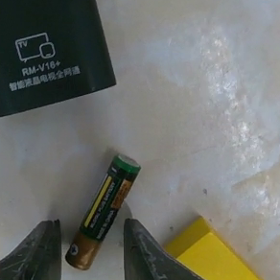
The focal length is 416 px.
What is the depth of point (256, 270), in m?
0.156
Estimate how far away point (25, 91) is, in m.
0.124
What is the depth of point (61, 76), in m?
0.122
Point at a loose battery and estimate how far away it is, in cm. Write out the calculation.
Position in the image: (101, 211)
Endpoints: (74, 267), (129, 158)
Apparent size = sqrt((129 - 74)^2 + (267 - 158)^2) = 122 px
Real size ≈ 4.5 cm
Distance from the camera = focal length * real size / apparent size = 416 * 4.5 / 122 = 15.3 cm
